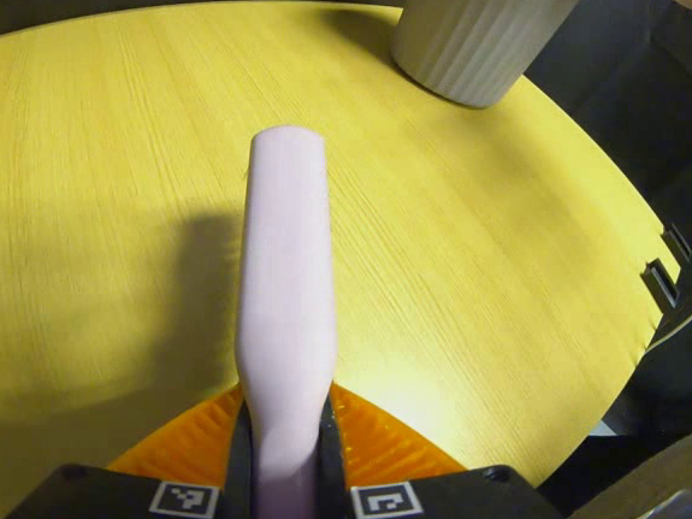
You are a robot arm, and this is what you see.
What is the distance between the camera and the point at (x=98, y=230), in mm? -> 219 mm.
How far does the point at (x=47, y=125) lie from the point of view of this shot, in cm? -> 23.3 cm.
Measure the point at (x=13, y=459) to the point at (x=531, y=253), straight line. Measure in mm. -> 444 mm.
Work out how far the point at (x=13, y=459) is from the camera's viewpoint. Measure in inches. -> 5.3 in.
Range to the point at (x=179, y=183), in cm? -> 25.7 cm.
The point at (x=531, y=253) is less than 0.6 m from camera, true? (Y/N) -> Y.
